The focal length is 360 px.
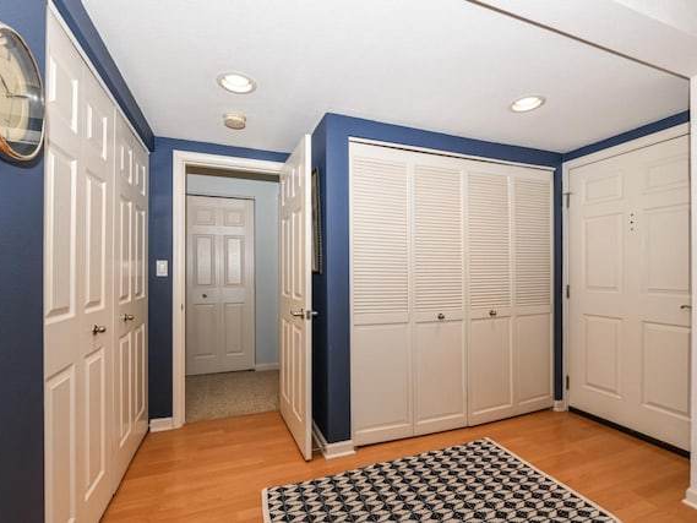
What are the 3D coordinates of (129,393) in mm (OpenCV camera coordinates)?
(-1298, 786, 2175)

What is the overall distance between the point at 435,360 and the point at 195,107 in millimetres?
2307

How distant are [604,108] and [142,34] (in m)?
2.53

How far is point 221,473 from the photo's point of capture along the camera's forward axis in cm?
213

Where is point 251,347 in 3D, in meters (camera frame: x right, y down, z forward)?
(-1.18, 1.05, 4.42)

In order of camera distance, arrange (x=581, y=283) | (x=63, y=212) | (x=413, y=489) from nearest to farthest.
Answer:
(x=63, y=212) → (x=413, y=489) → (x=581, y=283)

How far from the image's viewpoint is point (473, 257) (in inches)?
105

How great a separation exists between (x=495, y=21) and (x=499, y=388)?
2451mm

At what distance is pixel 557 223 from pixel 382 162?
5.52 ft

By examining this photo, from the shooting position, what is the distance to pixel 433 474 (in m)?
2.04

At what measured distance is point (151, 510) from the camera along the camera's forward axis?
1804mm

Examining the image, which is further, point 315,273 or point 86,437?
point 315,273

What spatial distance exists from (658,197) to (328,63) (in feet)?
7.62

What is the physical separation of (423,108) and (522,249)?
4.69 ft

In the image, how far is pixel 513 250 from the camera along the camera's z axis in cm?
280

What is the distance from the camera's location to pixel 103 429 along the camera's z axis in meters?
1.72

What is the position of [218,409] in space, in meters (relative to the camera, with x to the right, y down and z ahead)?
(-1.12, 1.29, 3.15)

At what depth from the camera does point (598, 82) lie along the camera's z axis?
185 cm

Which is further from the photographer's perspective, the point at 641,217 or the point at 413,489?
the point at 641,217

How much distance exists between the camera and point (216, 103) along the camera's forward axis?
2.15 m

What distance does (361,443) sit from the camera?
7.77 feet

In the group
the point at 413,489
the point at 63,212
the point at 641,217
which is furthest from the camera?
the point at 641,217

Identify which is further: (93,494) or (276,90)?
(276,90)
